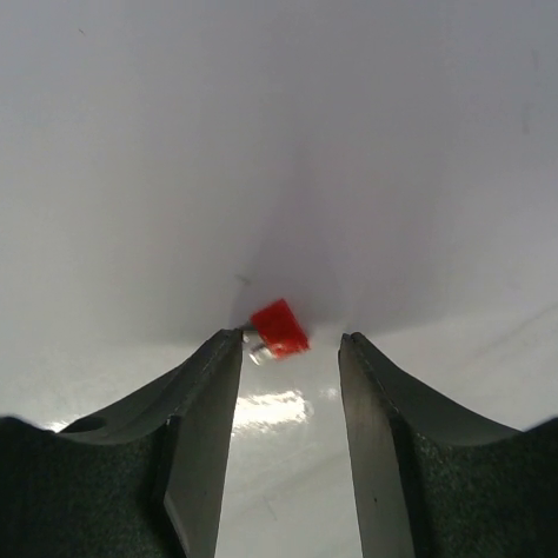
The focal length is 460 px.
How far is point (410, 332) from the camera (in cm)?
15.6
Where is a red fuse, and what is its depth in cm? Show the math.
Location: (276, 324)
Edge pixels: (259, 310), (284, 357)
Apparent size = sqrt((284 - 259)^2 + (357 - 310)^2) = 53 px
Physical size: about 1.8 cm
Distance from the camera = focal length * physical size / apparent size = 460 * 1.8 / 53 = 15.6 cm
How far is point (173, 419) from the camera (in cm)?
7.7
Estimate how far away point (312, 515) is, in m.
0.178
